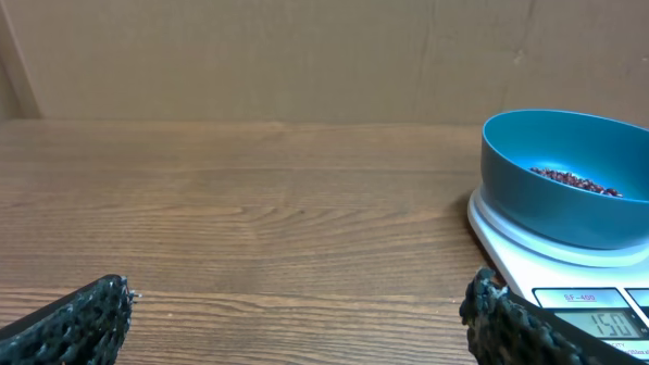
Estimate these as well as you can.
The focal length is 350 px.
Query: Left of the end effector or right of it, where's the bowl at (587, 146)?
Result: Right.
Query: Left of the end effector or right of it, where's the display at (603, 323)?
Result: Right.
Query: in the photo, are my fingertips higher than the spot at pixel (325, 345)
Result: Yes.
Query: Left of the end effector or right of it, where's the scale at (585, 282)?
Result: Right.
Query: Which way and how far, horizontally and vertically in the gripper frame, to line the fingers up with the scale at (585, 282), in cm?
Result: Right: 22.6 centimetres, down: 13.1 centimetres.
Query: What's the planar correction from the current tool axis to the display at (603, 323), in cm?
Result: Right: 21.9 centimetres, down: 13.9 centimetres.
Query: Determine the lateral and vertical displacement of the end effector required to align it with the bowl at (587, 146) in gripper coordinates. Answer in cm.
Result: Right: 30.0 centimetres, down: 6.7 centimetres.
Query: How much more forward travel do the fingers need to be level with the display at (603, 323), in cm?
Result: 10.9 centimetres.
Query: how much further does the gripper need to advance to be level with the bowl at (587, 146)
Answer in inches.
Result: 10.7 inches.
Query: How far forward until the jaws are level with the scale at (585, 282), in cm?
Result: 14.1 centimetres.
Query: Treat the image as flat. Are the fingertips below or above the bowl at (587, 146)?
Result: Below.
